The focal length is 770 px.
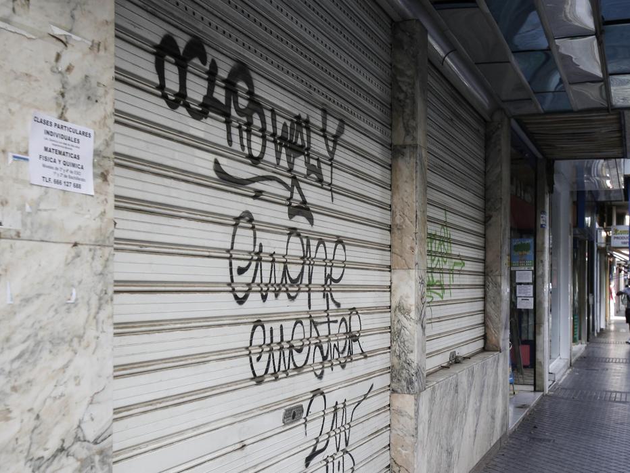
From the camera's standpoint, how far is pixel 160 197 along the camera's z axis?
9.73 feet

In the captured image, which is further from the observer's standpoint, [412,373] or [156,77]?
[412,373]

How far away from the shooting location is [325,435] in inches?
174

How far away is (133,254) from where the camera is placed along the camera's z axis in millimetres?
2801

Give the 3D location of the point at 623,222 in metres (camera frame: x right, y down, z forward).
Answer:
(16.74, -0.75, 41.74)

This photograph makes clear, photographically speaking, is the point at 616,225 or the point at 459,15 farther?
the point at 616,225

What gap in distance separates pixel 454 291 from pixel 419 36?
265 centimetres

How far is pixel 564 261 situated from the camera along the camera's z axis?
16.3 m

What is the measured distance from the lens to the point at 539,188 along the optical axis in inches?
479

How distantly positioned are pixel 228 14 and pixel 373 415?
9.33 ft

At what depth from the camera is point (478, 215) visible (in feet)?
27.4

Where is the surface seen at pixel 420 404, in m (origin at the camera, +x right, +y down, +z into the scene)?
(0.75, 1.20, 5.52)

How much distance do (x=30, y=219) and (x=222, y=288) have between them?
4.54 feet

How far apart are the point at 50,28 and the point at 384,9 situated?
357 cm

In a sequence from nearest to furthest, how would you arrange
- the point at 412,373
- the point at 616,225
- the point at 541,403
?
1. the point at 412,373
2. the point at 541,403
3. the point at 616,225

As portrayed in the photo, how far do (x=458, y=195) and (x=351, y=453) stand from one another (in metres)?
3.38

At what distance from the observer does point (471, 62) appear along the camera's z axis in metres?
6.76

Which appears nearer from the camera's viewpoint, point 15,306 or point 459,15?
point 15,306

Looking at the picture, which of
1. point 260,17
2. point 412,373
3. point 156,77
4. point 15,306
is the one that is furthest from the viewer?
point 412,373

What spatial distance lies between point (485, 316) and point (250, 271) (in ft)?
18.0

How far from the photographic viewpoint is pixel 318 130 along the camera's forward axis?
4414 mm

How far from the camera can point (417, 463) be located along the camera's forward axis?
545cm

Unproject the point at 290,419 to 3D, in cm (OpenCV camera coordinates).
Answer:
(-13, 95, 401)
